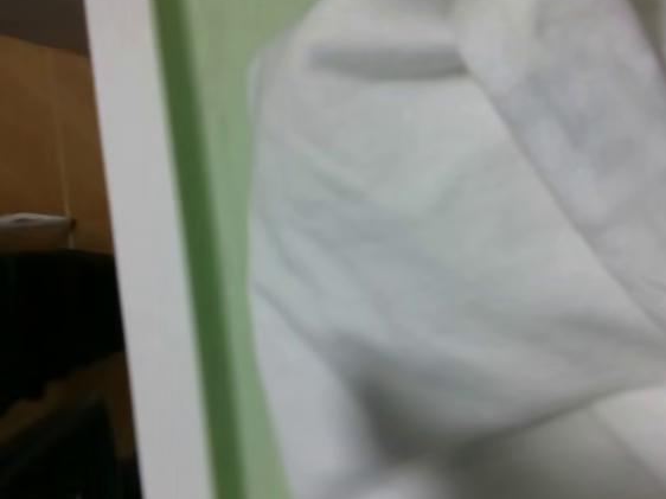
Please check if the fingers are aligned to the shirt near (450, 281) within 0.042 metres. Return JSON.
Answer:
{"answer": true}
